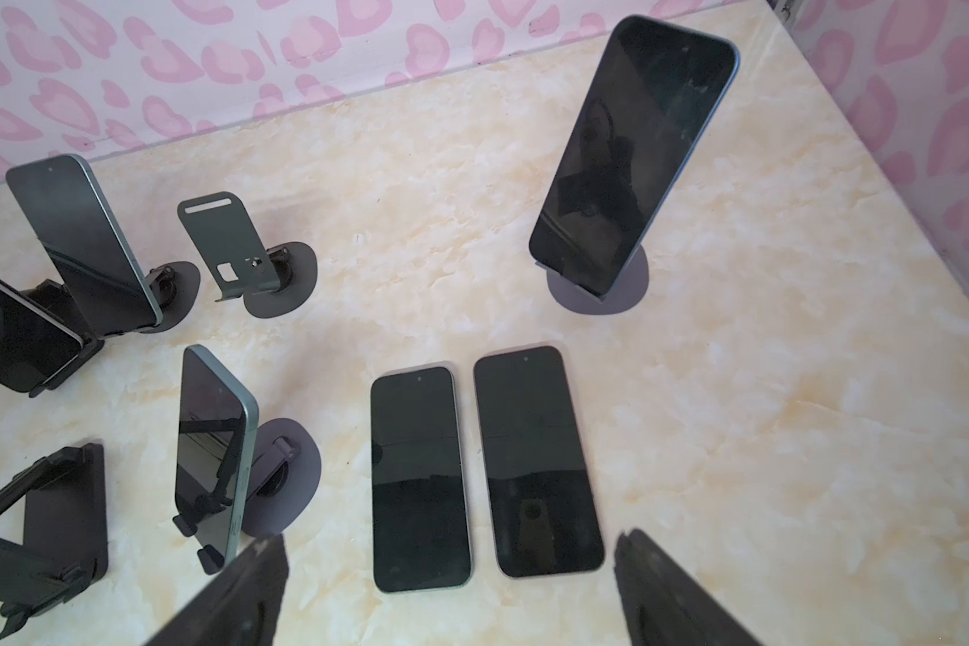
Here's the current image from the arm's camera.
Question: How far apart are the fingertips and the round-based phone stand at 576,304?
Options: 0.726 m | 0.441 m | 0.163 m | 0.268 m
Answer: 0.268 m

Question: Do I correct left or right to get aligned with the black phone stand at 72,549?
Options: left | right
Answer: left

Question: remaining gripper advance to the black phone stand at 72,549?
Options: 0.271 m | 0.155 m
Answer: 0.155 m

